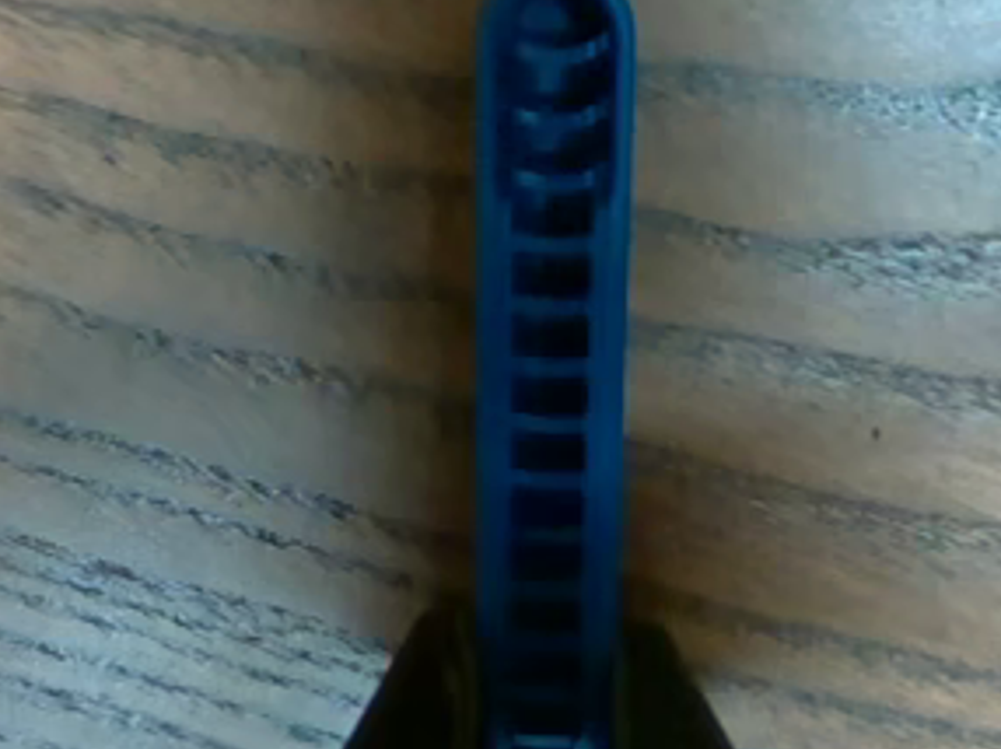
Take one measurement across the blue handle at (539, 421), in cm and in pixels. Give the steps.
True size: about 1.1 cm
Edge pixels: (477, 420), (620, 423)
Apparent size = sqrt((620 - 477)^2 + (423 - 420)^2) = 143 px
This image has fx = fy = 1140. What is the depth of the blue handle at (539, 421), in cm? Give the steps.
Distance = focal length * true size / apparent size = 1140 * 1.1 / 143 = 8.8 cm
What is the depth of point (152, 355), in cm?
9.4
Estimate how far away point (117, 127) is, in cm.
8.9
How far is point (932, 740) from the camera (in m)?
0.101
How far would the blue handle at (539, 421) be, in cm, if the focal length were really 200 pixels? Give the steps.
Distance = focal length * true size / apparent size = 200 * 1.1 / 143 = 1.5 cm
